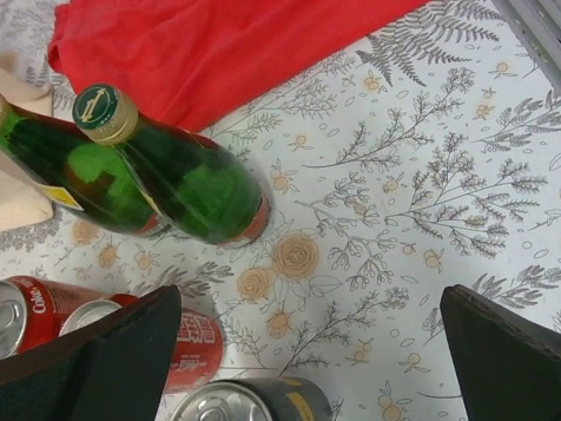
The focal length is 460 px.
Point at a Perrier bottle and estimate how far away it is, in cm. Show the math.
Position in the image: (195, 182)
Opposite edges: (148, 197), (189, 133)
Size in the image = sqrt((189 - 148)**2 + (197 - 133)**2) = 76 px
True size ~ 4.6 cm
Depth = focal length * true size / size in the image = 460 * 4.6 / 76 = 27.8 cm
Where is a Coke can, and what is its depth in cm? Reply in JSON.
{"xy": [14, 314], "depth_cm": 28.6}
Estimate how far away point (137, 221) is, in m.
0.361
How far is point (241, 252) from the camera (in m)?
0.388
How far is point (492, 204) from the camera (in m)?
0.353
